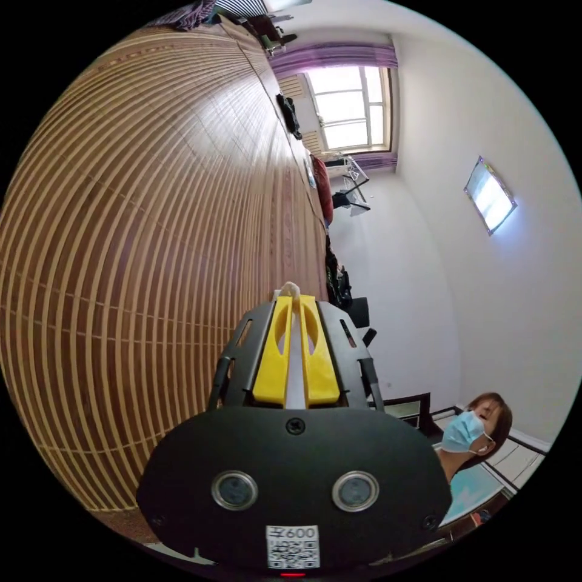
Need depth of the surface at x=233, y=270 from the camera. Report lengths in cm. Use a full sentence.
The estimated depth of the surface at x=233, y=270 from the camera is 27.5 cm.
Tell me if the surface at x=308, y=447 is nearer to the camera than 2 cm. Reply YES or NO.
NO
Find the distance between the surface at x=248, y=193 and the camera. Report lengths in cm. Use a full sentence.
From the viewpoint of this photo, the surface at x=248, y=193 is 34.5 cm away.
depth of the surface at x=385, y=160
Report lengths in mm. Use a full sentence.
In this image, the depth of the surface at x=385, y=160 is roughly 4162 mm.
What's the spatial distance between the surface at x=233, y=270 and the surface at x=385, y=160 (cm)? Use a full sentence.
A straight line from the surface at x=233, y=270 to the surface at x=385, y=160 would be 676.3 cm long.
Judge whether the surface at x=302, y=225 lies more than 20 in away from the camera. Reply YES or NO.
YES
